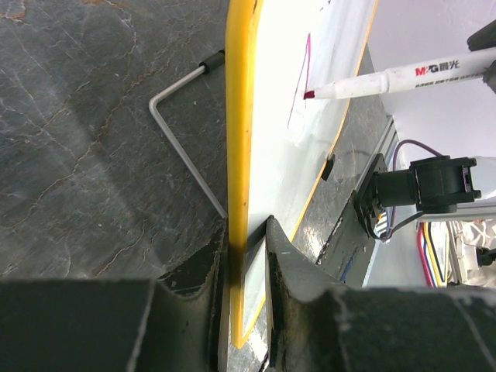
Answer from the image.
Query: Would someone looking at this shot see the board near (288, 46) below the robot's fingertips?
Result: No.
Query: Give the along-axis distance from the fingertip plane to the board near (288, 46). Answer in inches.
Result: Approx. 0.3 inches.
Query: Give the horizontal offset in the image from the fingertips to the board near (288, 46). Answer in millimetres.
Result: Right 13 millimetres.
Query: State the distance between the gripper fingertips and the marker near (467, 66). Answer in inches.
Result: Approx. 4.4 inches.
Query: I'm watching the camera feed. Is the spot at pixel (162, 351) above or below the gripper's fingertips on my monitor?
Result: Below.
